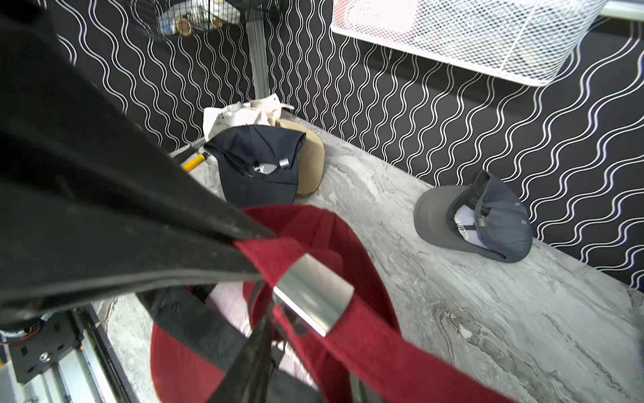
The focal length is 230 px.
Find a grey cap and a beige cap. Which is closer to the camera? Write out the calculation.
Grey cap: at (501, 223), depth ≈ 50.0 cm
Beige cap: at (312, 153), depth ≈ 61.9 cm
Depths: 50.0 < 61.9
Answer: grey cap
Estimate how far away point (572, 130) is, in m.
0.423
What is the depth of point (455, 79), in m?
0.502
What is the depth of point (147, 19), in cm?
54.3
